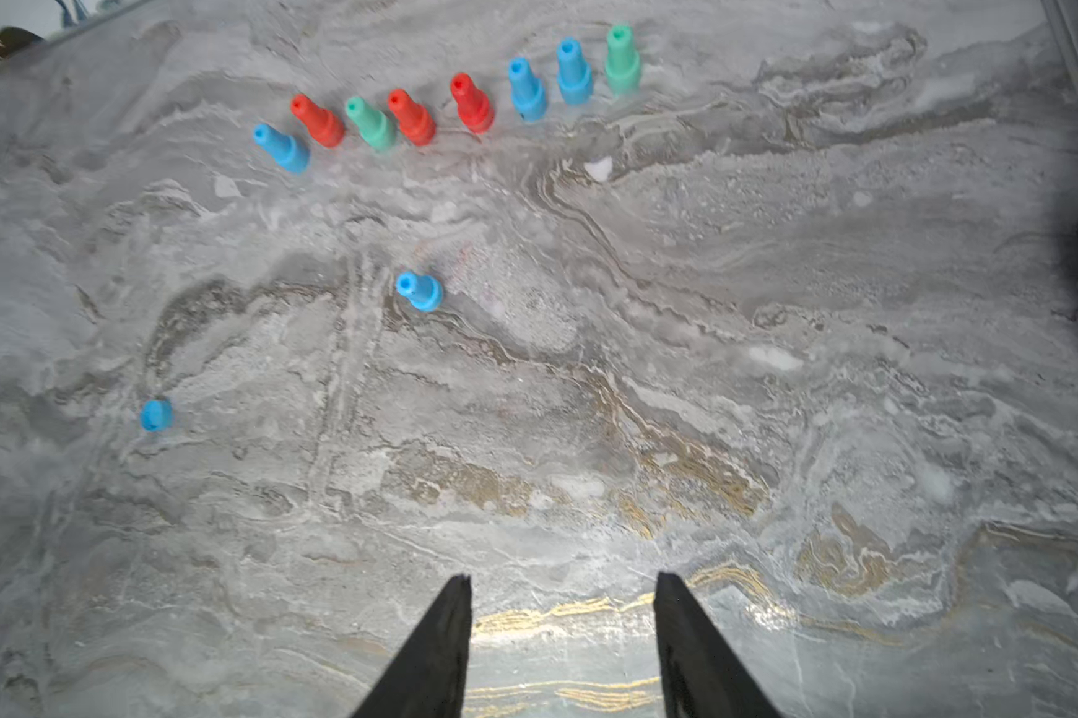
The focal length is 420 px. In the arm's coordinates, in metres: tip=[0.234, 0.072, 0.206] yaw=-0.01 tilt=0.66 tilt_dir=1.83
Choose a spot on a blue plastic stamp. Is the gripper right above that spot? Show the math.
Blue plastic stamp: at (421, 289)
Going straight down, the gripper lands at: (625, 493)
Offset right in the image ≈ -0.145 m
Offset up in the image ≈ 0.134 m
Image right, in the arm's axes = (cos(yaw), sin(yaw)) = (cos(-0.01), sin(-0.01)) = (1.000, -0.010)
Image up, in the arm's axes = (-sin(yaw), cos(yaw)) = (0.010, 1.000)
Move = offset right × image right + offset up × image up = -0.145 × (1.000, -0.010) + 0.134 × (0.010, 1.000) = (-0.144, 0.135) m
Goal = tip + move = (0.234, 0.072) + (-0.144, 0.135) = (0.090, 0.207) m
Length of the move = √((-0.144)² + 0.135²) = 0.197 m
Lined up (within 0.02 m)? 0.197 ≥ 0.02, so no
